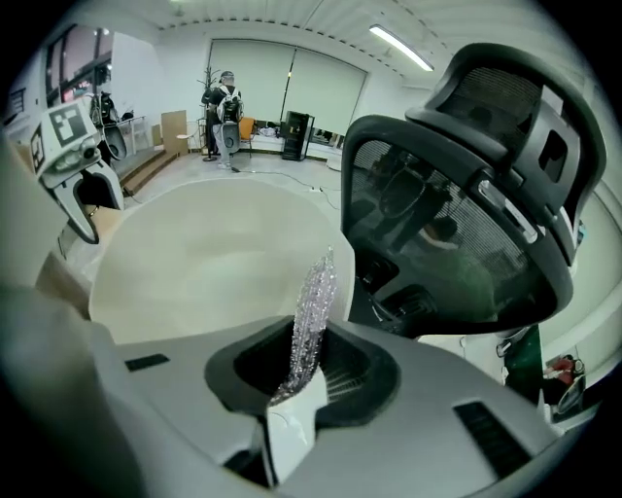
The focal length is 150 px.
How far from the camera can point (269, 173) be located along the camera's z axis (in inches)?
92.13

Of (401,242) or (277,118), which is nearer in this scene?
(401,242)

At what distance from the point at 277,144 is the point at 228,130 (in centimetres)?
151.9

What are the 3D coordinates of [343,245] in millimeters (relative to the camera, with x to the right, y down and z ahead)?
(40, 0, 172)

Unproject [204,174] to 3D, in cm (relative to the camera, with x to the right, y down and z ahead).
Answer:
(-168.0, -113.6, 191.7)

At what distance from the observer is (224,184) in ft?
0.710

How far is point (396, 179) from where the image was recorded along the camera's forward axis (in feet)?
0.622

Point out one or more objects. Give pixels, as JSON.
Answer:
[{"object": "thin glittery scrubber", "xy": [312, 312]}, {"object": "black office chair", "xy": [467, 194]}]

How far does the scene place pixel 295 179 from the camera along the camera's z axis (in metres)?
2.372

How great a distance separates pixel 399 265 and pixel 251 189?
329mm

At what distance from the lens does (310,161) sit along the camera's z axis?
10.653ft

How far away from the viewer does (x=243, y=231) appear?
24.5 centimetres

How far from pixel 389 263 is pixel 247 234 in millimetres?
301

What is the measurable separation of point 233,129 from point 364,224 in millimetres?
2731

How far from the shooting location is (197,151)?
2.429 meters

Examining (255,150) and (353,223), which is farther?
(255,150)

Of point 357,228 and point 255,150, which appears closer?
point 357,228

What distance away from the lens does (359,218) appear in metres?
0.303
